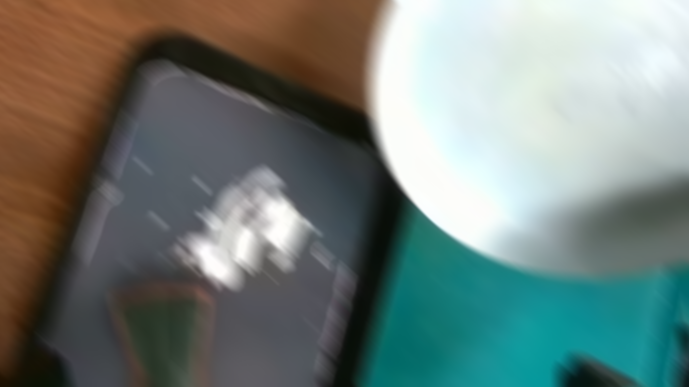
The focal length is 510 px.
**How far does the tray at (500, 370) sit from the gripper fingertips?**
13.0 inches

